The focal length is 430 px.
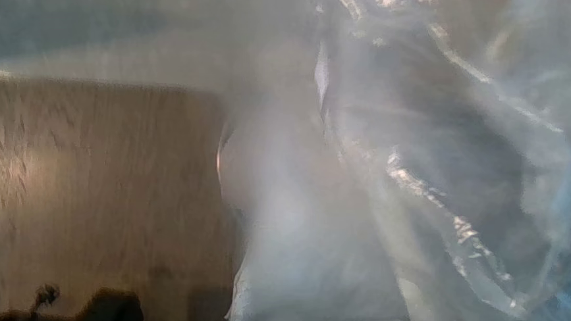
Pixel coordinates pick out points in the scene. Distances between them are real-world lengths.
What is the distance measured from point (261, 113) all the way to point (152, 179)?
0.787ft

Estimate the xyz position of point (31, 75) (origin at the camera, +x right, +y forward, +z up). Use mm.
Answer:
(-493, 816, 165)

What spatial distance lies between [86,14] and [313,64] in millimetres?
451

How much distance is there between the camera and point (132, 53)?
802mm

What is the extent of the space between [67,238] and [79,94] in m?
0.277

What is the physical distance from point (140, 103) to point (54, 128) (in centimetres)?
17.6

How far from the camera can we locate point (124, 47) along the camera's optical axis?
80.3 cm

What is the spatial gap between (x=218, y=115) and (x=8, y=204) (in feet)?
1.467

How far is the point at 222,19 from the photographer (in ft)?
2.590

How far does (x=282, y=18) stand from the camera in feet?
2.556

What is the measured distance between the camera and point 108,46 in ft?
2.642

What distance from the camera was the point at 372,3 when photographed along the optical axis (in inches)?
28.80

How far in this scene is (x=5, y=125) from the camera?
32.21 inches

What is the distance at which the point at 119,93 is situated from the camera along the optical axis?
0.803m

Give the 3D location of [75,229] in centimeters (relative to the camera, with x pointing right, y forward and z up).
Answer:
(-40.1, 80.8, -13.1)

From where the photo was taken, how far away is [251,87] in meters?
0.783

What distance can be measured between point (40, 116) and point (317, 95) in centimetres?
53.5

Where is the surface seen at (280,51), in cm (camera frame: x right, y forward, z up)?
(-1.0, 77.9, 20.1)
